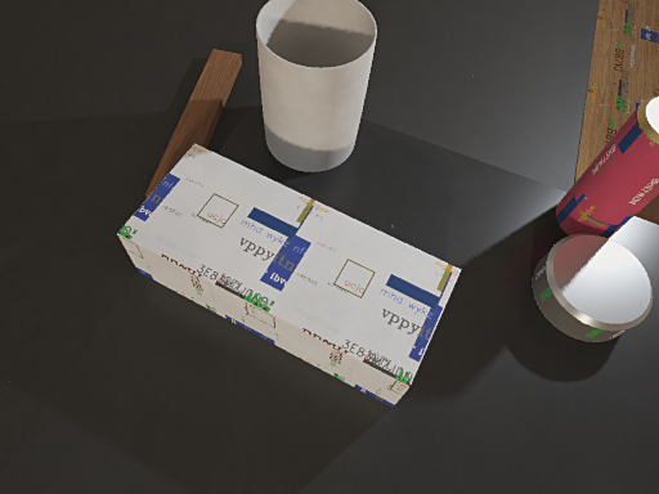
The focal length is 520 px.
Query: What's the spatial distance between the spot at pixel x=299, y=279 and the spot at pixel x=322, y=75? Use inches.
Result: 5.9
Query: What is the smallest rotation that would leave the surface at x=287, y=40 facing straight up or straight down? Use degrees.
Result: 89
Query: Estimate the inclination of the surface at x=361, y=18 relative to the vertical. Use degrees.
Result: 0
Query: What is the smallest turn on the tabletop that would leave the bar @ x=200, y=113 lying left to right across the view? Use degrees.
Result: 78
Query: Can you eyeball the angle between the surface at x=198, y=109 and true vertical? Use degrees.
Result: 90
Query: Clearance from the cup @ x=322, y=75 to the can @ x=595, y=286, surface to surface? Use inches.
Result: 7.6
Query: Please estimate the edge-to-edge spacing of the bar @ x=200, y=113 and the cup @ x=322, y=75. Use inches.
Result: 1.9
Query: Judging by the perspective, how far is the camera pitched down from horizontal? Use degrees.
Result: 61
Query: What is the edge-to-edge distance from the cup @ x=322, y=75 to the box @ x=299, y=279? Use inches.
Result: 2.2
